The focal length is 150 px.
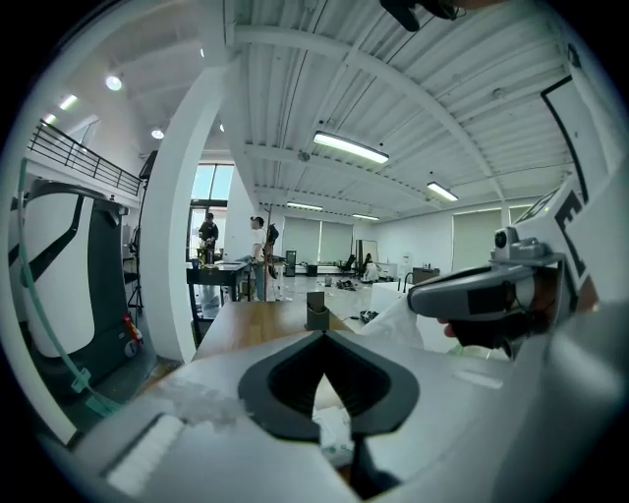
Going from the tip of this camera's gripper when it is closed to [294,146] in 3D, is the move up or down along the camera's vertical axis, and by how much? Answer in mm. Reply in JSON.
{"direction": "up", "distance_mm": 1951}

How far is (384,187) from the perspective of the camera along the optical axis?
3.079 meters

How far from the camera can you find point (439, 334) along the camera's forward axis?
52.91 inches

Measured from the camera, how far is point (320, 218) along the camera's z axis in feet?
17.798

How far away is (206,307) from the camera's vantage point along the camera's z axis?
4.742ft

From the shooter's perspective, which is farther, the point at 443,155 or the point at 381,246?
the point at 381,246

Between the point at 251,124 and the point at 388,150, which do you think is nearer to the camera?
the point at 251,124

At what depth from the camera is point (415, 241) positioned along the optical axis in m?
4.555

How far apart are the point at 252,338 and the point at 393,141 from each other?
286.3 centimetres

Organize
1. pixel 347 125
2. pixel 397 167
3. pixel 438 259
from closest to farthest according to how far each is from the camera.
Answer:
pixel 347 125 < pixel 397 167 < pixel 438 259

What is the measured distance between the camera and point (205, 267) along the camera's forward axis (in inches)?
47.62

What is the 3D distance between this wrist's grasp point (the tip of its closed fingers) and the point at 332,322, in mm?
618

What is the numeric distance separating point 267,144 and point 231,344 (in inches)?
114.28

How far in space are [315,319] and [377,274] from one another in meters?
5.354

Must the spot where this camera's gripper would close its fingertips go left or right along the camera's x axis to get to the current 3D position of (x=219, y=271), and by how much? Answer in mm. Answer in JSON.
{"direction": "left", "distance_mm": 905}

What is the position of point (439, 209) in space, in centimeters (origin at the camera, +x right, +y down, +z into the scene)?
(362.6, -138.3, 363.4)

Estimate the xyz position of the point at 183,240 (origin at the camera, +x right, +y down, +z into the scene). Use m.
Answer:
(-0.890, -0.102, 0.773)

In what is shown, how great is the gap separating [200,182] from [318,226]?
5.539 meters

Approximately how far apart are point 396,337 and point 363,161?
3.107m

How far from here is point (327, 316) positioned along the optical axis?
58.2 cm

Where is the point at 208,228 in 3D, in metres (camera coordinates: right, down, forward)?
(-2.872, -0.712, 3.328)

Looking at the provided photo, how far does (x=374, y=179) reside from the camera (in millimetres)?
2795

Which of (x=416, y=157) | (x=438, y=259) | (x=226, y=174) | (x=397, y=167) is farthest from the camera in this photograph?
(x=226, y=174)

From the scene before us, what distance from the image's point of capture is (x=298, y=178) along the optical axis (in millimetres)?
3358

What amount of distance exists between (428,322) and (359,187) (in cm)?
335.2

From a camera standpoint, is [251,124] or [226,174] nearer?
[251,124]

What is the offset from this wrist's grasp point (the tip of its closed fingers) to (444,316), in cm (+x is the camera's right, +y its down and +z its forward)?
(9.3, -0.4, -1.7)
